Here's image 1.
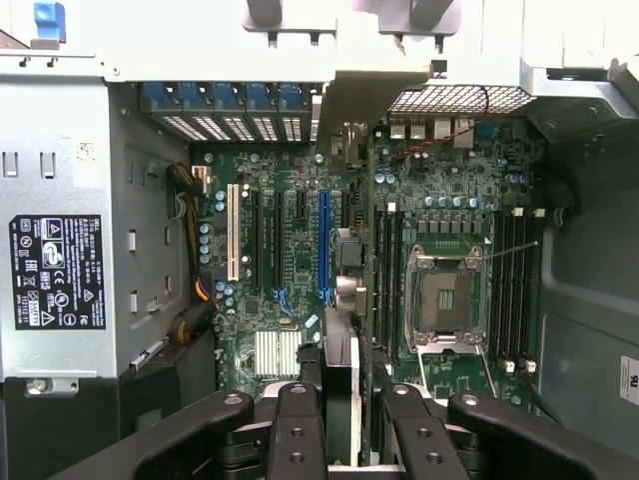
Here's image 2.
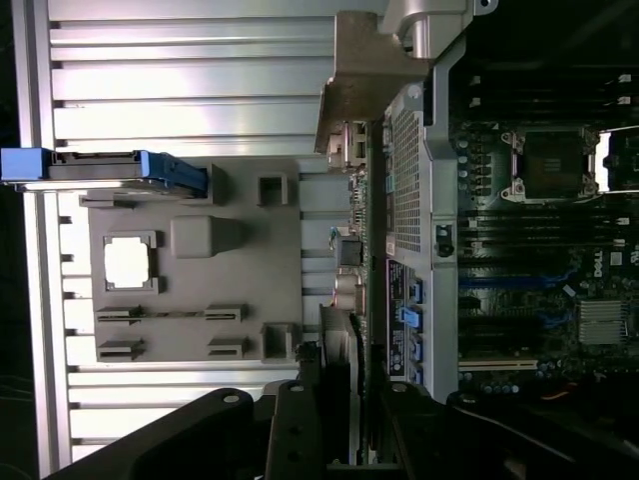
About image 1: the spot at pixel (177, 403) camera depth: 26.0cm.
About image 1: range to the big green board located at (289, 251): 36.6cm.
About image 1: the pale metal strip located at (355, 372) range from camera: 12.4cm.
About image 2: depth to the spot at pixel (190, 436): 8.5cm.
